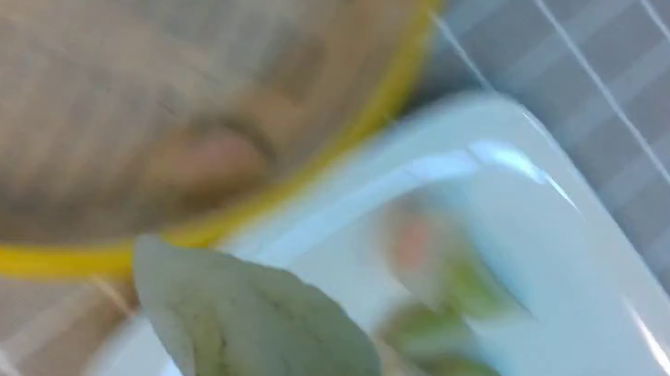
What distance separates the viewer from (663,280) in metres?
0.40

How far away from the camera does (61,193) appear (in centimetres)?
29.6

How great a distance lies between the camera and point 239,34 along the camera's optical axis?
0.32m

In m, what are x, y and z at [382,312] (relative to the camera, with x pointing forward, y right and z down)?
(0.346, 0.020, 0.053)

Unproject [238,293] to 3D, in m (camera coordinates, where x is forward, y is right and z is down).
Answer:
(0.114, -0.013, 0.015)

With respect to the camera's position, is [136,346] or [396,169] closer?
[136,346]

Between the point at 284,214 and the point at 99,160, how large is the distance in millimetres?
74

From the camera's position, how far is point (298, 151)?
0.32 meters

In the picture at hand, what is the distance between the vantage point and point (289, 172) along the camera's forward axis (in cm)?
29.0

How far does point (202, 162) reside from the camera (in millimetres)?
312

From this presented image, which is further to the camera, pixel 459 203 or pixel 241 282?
pixel 459 203

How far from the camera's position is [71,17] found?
1.005 ft

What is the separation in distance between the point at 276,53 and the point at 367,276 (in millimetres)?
99

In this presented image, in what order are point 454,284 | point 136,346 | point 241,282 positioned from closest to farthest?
point 241,282 < point 136,346 < point 454,284

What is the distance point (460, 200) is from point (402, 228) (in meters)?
0.03

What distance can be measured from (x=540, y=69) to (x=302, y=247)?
0.15 meters

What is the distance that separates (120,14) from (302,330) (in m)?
0.23

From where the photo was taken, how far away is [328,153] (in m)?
0.29

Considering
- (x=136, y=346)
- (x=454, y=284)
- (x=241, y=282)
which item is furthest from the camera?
(x=454, y=284)

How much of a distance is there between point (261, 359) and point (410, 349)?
9.44 inches

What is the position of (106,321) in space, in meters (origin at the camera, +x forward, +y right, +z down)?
(0.323, -0.091, 0.053)

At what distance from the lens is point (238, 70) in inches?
12.69

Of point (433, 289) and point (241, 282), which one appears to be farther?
point (433, 289)
